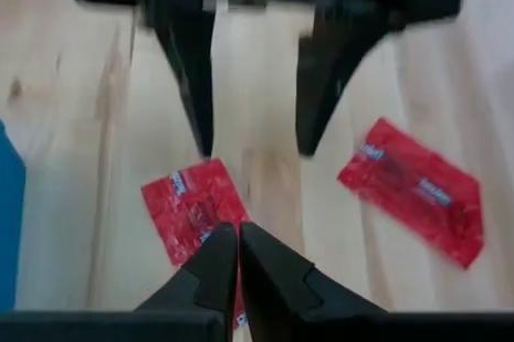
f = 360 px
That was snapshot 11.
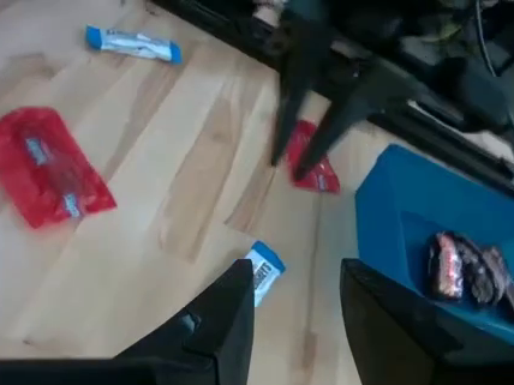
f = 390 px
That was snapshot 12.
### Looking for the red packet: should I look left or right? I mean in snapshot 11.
right

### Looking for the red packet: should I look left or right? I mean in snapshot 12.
left

